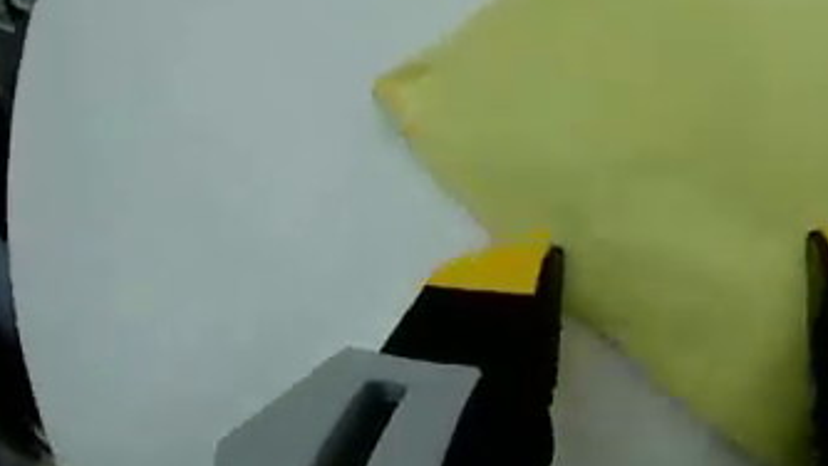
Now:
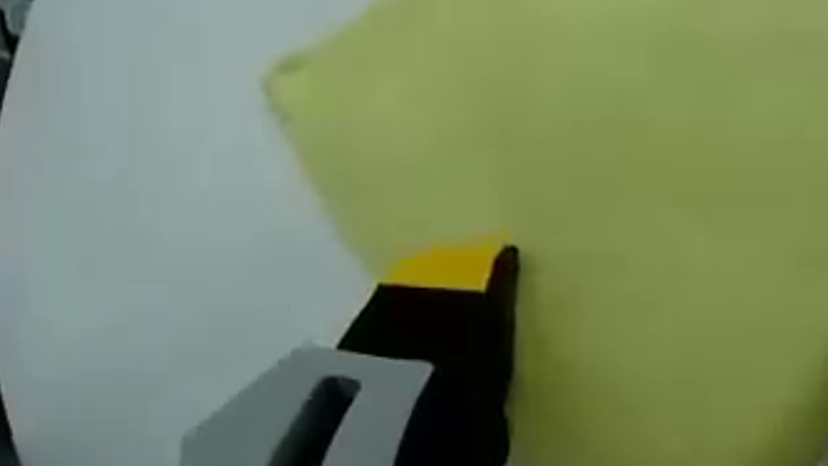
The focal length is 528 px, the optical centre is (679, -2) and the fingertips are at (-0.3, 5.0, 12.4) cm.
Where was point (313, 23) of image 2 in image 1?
[425, 23]
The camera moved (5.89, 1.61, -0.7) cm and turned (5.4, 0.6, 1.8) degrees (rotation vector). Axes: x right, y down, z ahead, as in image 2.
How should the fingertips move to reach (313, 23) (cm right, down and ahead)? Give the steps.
Match in image 1: (425, 23)
Lens distortion: too large to triangulate
Estimated depth: about 19.3 cm
Right of the camera: about -16.2 cm
Down from the camera: about 1.1 cm
From the fingertips = (right, down, depth) - fingertips = (-16.2, 1.1, 19.3) - (-0.3, 5.0, 12.4) = (-15.9, -3.9, 6.9) cm
Between the fingers? no
